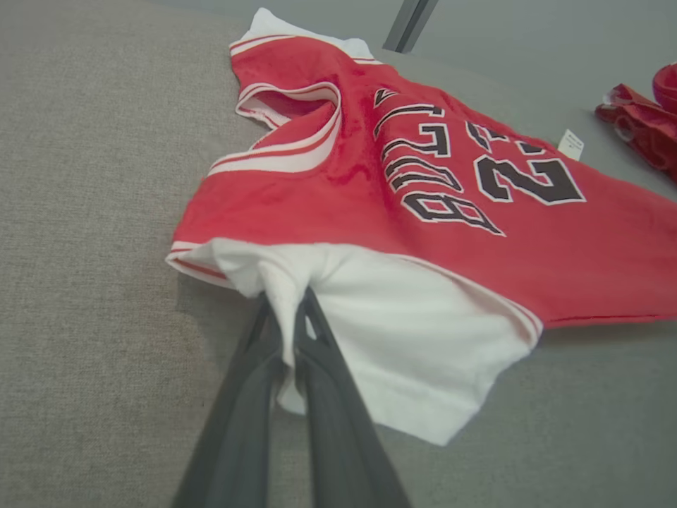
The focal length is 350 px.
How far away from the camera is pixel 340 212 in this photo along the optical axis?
0.209 meters

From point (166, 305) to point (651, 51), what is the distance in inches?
43.55

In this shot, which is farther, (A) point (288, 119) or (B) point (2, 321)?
(A) point (288, 119)

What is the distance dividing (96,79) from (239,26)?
0.534ft

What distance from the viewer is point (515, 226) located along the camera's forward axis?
24.7 cm

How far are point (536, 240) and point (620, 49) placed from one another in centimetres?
84.7

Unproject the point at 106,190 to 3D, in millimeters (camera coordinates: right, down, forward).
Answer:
(-136, -37, 189)

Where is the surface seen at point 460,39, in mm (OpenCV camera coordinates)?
(248, -435, 726)

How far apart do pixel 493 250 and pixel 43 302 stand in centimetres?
25.0

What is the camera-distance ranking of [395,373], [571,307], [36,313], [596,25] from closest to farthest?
[395,373], [36,313], [571,307], [596,25]

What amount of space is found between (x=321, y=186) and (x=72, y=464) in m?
0.185

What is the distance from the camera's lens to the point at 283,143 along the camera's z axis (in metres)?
0.220

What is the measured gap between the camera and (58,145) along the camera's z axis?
0.194 meters

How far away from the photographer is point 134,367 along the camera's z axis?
0.156 metres

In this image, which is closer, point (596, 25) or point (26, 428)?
point (26, 428)

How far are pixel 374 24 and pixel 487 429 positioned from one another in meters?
0.694

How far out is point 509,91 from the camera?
45.1 cm

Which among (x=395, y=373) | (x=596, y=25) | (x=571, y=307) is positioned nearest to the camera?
(x=395, y=373)

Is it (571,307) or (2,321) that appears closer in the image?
(2,321)

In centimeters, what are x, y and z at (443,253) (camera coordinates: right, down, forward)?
(5.8, 0.0, 20.6)

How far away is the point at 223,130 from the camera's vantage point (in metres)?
0.242

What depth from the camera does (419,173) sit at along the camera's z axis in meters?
0.238

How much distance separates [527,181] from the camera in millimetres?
271
